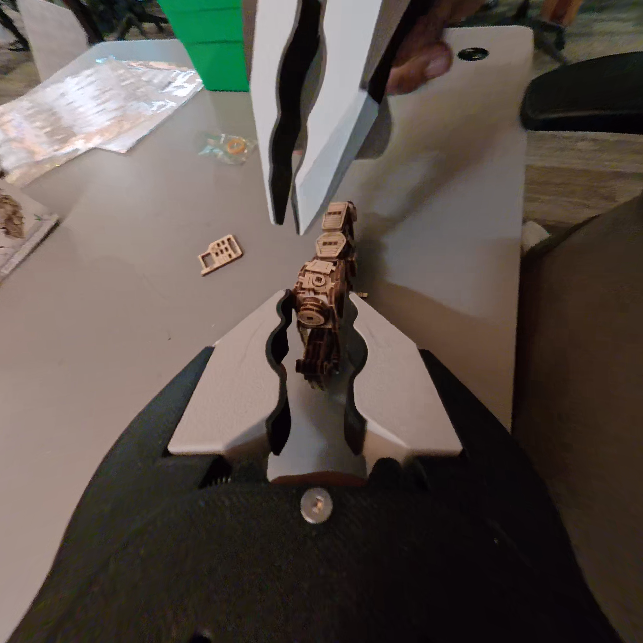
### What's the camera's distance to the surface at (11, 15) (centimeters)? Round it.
The image puts the surface at (11, 15) at a depth of 318 cm.

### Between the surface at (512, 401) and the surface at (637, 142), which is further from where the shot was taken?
Ranking the surface at (637, 142) and the surface at (512, 401) by depth, the farther comes out as the surface at (637, 142).

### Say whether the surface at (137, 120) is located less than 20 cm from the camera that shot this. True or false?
False

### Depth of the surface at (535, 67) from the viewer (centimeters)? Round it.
The surface at (535, 67) lies at roughly 156 cm from the camera.

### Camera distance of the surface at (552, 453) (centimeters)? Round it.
The camera sees the surface at (552, 453) at a depth of 13 cm.

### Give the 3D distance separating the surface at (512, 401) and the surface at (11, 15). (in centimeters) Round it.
The straight-line distance between the surface at (512, 401) and the surface at (11, 15) is 605 cm.

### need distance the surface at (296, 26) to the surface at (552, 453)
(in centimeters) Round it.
From the surface at (296, 26) to the surface at (552, 453) it is 22 cm.

